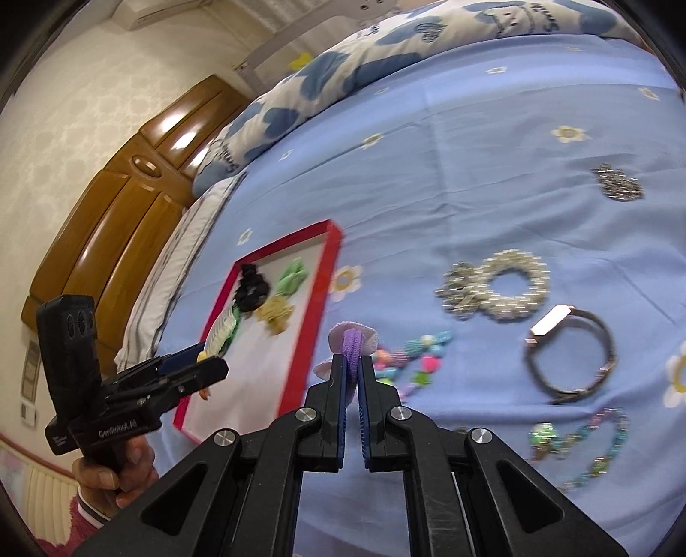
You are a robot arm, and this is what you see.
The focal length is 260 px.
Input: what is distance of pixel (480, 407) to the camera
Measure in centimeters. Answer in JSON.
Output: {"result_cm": 13.7}
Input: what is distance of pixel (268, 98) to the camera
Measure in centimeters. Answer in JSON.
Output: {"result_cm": 78.1}
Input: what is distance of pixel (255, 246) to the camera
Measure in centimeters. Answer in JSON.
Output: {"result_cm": 46.1}
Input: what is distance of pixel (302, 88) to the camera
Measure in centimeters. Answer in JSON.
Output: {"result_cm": 67.3}
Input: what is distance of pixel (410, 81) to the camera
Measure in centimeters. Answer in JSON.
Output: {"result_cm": 49.6}
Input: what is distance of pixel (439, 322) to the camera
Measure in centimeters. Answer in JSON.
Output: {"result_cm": 19.0}
